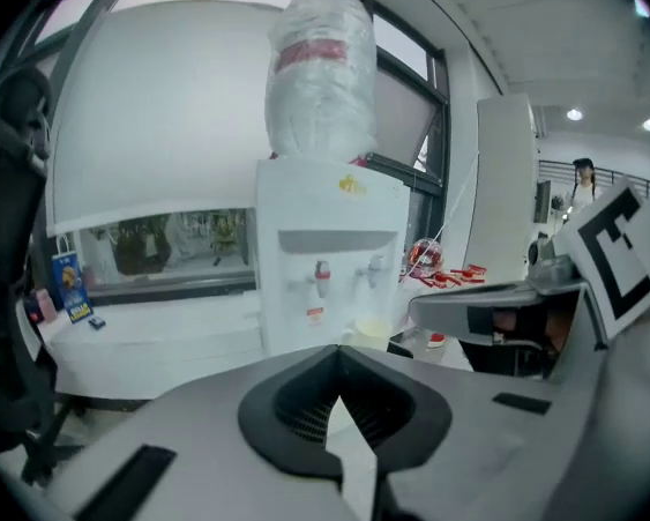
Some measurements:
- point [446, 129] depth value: 43in
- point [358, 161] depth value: 13in
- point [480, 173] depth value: 37in
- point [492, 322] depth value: 3in
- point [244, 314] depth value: 25in
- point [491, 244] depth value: 37in
